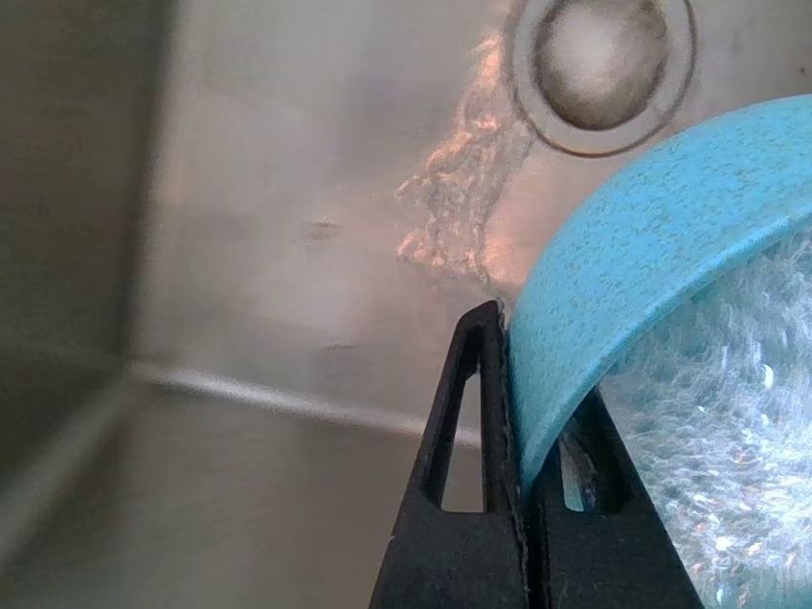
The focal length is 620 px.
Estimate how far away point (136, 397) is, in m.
0.386
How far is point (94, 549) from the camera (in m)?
0.284
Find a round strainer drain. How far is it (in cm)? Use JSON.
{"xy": [603, 51], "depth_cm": 36.1}
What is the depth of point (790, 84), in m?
0.384
